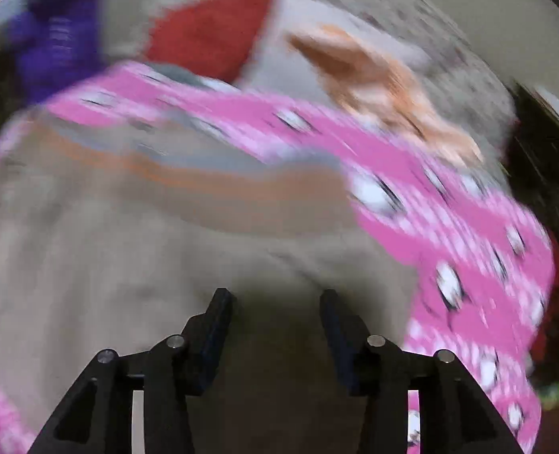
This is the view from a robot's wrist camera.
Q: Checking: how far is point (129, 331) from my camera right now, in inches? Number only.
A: 4.2
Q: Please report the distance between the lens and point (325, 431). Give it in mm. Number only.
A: 96
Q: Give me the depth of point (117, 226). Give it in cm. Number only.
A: 13.6
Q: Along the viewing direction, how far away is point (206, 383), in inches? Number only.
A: 2.6
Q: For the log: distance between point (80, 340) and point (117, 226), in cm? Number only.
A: 7.8
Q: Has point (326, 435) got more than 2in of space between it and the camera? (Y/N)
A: Y
